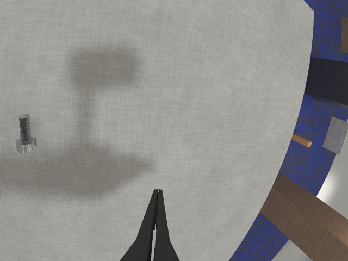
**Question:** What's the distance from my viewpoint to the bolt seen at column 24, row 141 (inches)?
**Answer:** 4.8 in, roughly.

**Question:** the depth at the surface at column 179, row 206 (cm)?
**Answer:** Roughly 23.1 cm.

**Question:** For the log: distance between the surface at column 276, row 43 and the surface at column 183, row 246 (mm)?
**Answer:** Around 363 mm.

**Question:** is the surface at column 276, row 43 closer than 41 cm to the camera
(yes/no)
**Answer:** yes

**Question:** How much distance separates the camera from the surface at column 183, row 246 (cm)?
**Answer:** Its depth is about 27.5 cm.

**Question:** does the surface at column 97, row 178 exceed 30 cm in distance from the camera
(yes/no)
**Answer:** no

